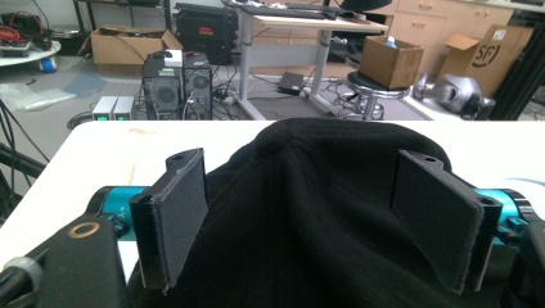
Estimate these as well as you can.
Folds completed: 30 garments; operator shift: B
Q: Depth difference? the cardboard carton seen at (492, 54) vs. the point at (301, 54). In cm, please. Round it. Digits only.
A: 59
Q: Farther one, the point at (221, 58) or the point at (395, 109)?
A: point at (221, 58)
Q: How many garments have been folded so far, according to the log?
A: 30 garments
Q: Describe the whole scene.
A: Two dark gripper jaws reach in from the left and right over a piece of black cloth on a white surface. Behind it is a cluttered workspace with a grey floor, cardboard boxes, cables, a desk and a round stool. Wooden cabinets and drawers stand along the back.
Q: Is the camera more than 480 cm away from the point at (474, 44)? Return a boolean.
A: false
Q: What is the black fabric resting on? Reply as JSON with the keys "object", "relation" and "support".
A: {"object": "black fabric", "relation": "on", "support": "white table"}
Q: From the camera, how far is the point at (34, 58) in cm? Round it. Digits only.
A: 193
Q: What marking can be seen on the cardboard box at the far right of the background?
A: It has dark printed lettering on its side.
